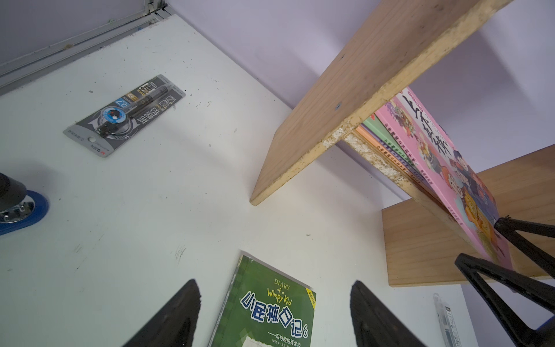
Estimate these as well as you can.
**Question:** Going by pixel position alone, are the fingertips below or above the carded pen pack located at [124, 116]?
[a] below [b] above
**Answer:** [a] below

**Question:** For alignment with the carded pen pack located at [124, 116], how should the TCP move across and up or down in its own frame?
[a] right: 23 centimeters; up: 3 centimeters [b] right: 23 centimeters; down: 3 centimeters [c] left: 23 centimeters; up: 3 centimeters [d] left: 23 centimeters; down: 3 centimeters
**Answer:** [c] left: 23 centimeters; up: 3 centimeters

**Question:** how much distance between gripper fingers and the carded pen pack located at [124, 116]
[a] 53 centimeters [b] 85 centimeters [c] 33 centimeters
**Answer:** [c] 33 centimeters

